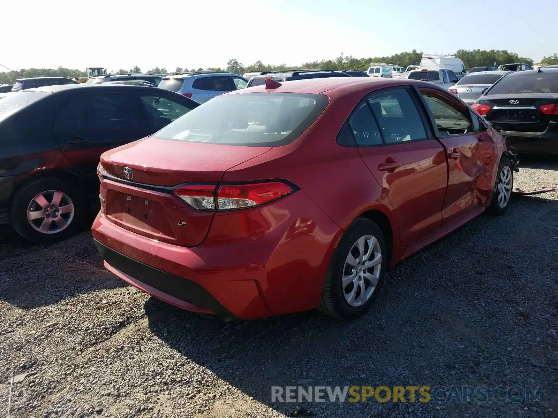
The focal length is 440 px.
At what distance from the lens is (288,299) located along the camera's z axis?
106 inches

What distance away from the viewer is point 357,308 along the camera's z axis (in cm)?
313

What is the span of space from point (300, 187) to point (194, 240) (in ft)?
2.27

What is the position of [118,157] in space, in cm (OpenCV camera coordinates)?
(-109, -35, 301)

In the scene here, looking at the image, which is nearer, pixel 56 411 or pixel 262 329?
pixel 56 411

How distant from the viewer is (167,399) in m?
2.48

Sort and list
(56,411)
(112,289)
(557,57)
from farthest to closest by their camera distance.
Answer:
1. (557,57)
2. (112,289)
3. (56,411)

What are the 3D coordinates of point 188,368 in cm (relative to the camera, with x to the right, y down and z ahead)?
(-56, 98, 274)

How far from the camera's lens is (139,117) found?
5605mm

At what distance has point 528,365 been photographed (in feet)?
8.65

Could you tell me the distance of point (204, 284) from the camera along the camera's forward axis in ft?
8.20

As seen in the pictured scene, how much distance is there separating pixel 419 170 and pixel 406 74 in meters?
22.6

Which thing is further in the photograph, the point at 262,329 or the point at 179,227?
the point at 262,329

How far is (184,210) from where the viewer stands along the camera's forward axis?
252cm

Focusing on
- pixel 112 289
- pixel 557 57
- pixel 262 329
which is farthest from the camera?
pixel 557 57

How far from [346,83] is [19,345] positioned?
3.02m

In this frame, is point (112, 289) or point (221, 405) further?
point (112, 289)

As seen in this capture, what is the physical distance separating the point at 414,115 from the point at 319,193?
160cm

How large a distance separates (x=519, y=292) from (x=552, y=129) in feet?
15.7

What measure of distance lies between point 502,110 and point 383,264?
5751 mm

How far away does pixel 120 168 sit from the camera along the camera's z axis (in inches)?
114

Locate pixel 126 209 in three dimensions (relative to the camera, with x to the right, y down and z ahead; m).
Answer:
(-1.01, 0.00, 2.93)

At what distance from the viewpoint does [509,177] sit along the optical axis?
5285mm
